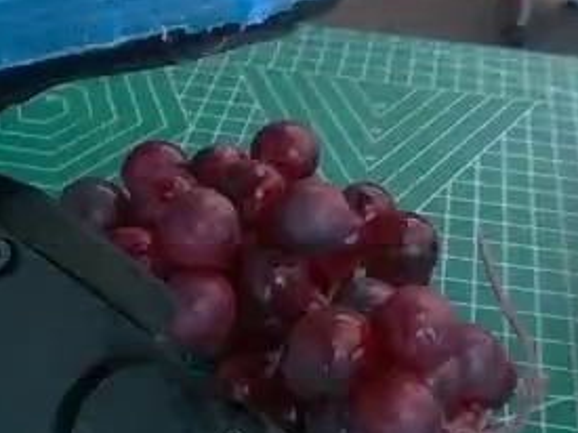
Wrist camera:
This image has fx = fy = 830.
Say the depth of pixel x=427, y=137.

~321 mm

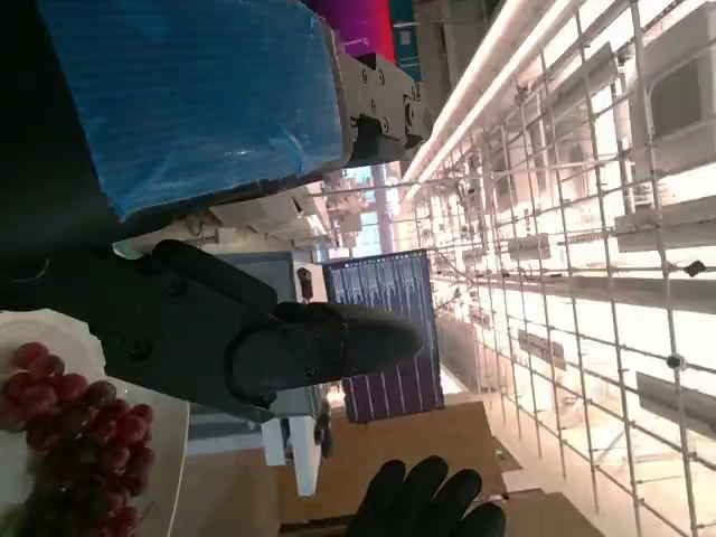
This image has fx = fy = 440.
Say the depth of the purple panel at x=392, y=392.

~1542 mm

